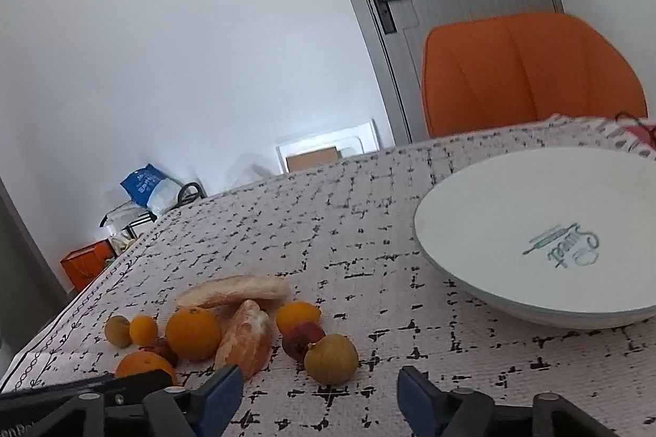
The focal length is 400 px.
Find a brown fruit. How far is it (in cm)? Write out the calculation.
Position in the image: (332, 359)
Edge pixels: (310, 375), (354, 347)
Span in the image = √((354 - 310)² + (375 - 347)²) = 52 px
Real span ≈ 2.7 cm
Distance from the camera = focal length × real span / span in the image = 400 × 2.7 / 52 = 20.8 cm
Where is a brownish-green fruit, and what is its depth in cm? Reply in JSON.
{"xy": [117, 328], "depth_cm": 29.6}
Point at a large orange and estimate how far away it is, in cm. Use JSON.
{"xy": [194, 335], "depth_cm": 24.5}
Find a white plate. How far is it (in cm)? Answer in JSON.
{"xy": [570, 237], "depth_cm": 22.3}
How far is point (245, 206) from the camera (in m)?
0.49
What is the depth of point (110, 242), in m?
2.03
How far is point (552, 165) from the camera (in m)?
0.26
